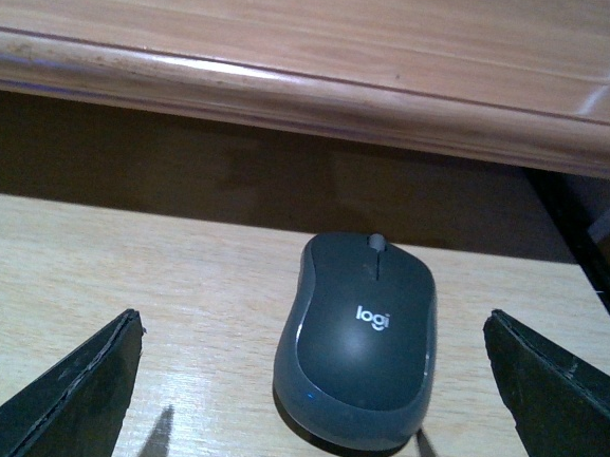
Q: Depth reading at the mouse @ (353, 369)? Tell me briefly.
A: 5.3 inches or so.
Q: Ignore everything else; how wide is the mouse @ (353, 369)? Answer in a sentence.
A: I'd put it at 2.1 inches.
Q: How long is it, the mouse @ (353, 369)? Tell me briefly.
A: Around 3.2 inches, longest side.
